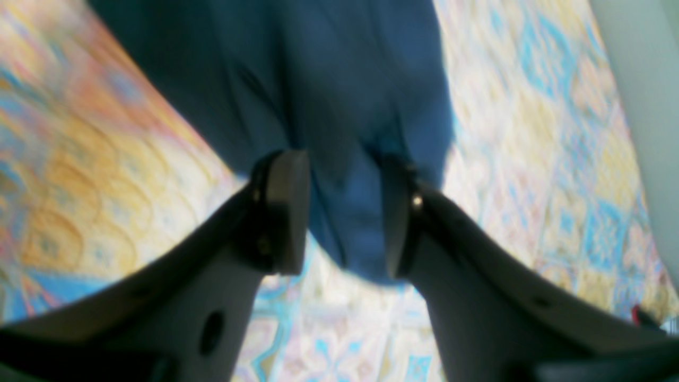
- Say whether pixel (468,58) is located less than 60 cm from the camera that shot this.
- Yes.
- distance from camera to pixel (468,130)? Roughly is fine.
- Approximately 31 cm.
- If I'm looking through this camera, how far away is pixel (647,17)? Roughly is fine.
- Approximately 32 cm.
- Let me know how far beyond pixel (302,318) pixel (653,147) sits along the viewing direction. Roughly is fine.
- Approximately 16 cm.
- Nearer to camera: pixel (542,260), or pixel (189,112)?
- Pixel (189,112).
